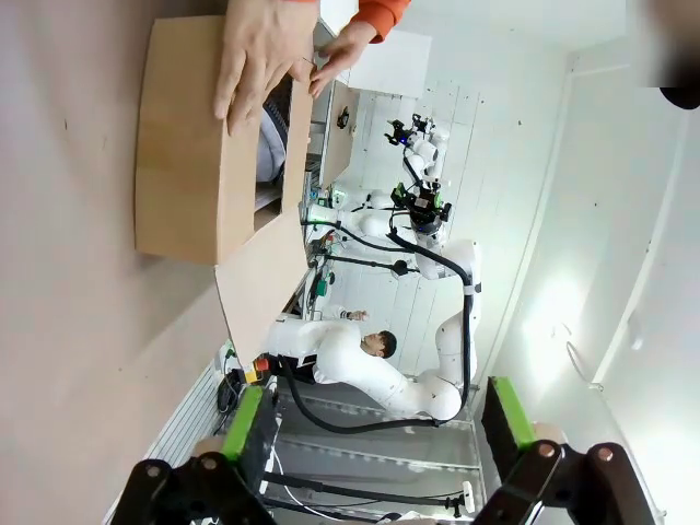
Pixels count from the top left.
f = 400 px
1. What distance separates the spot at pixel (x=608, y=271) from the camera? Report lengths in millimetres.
About 2087 millimetres from the camera.
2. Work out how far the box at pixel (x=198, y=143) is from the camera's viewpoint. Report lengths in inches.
13.5 inches or so.
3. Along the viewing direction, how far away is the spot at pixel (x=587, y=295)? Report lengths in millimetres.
Roughly 2300 millimetres from the viewpoint.
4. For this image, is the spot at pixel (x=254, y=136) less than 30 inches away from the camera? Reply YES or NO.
YES.
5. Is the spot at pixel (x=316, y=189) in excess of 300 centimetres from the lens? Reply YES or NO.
NO.
